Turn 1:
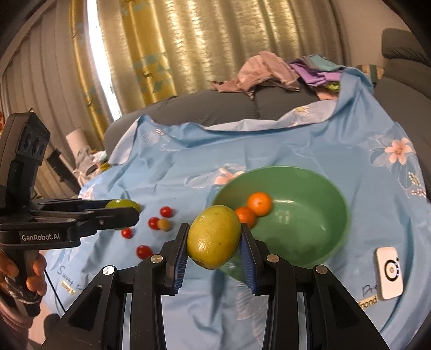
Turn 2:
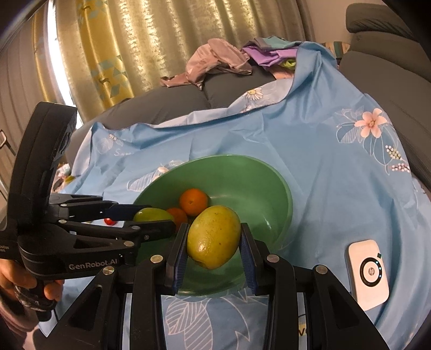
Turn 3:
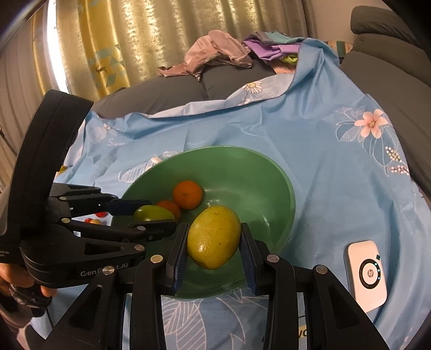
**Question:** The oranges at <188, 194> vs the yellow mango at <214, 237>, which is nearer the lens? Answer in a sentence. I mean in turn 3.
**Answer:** The yellow mango is the nearer one.

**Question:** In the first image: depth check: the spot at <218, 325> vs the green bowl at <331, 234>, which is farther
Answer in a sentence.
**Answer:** The green bowl at <331, 234> sits farther back.

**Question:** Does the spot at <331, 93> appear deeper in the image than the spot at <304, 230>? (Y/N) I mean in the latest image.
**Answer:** Y

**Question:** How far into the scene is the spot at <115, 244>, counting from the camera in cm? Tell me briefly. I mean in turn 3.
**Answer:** 8.5 cm from the camera.

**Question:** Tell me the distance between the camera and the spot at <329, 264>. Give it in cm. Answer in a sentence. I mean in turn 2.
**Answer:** It's about 15.6 cm away.

